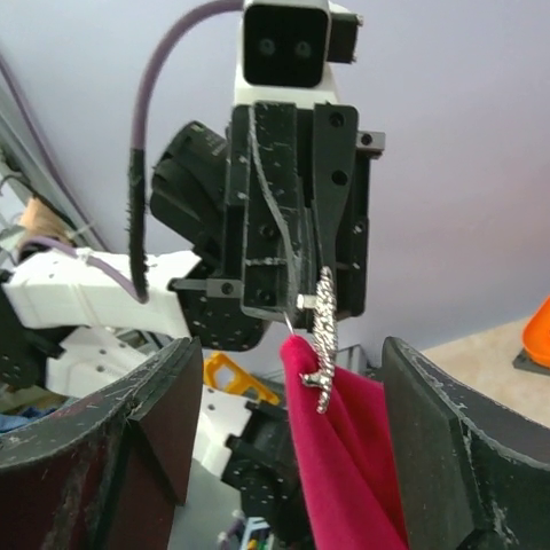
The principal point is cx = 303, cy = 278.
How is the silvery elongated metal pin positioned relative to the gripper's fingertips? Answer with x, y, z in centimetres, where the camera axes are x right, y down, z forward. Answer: (0.9, 1.2, 1.0)
